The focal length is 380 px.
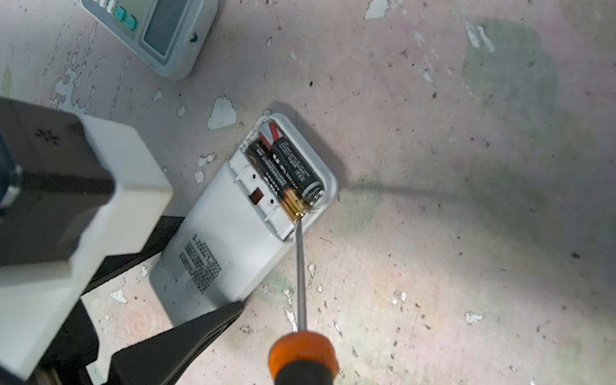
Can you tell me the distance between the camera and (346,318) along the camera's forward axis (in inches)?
7.53

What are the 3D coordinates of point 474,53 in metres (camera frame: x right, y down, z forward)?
(0.070, -0.055, 0.165)

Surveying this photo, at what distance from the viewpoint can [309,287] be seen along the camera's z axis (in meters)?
0.200

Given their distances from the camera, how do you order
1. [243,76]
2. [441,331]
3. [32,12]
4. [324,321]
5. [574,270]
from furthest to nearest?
[32,12]
[243,76]
[324,321]
[441,331]
[574,270]

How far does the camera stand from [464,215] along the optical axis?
167 millimetres

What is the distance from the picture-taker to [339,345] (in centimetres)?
19.3

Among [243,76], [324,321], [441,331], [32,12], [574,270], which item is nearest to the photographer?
[574,270]

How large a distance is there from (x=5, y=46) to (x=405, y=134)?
358mm

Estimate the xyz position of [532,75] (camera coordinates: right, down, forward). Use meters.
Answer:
(0.089, -0.044, 0.156)

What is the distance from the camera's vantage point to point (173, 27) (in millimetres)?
221

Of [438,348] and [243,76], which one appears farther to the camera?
[243,76]

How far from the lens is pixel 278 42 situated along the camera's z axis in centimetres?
20.8

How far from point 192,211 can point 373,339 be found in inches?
4.61

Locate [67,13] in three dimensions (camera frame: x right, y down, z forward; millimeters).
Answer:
(-184, -127, 292)

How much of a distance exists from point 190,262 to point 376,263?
0.106 m

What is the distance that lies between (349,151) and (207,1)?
115 mm

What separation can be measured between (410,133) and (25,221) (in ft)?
0.481

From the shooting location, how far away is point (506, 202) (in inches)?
6.30

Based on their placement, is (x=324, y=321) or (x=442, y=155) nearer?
(x=442, y=155)

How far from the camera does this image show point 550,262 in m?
0.153

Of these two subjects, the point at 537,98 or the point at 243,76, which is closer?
the point at 537,98

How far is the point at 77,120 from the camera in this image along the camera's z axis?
113 millimetres

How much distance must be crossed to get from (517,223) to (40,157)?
16.5 centimetres
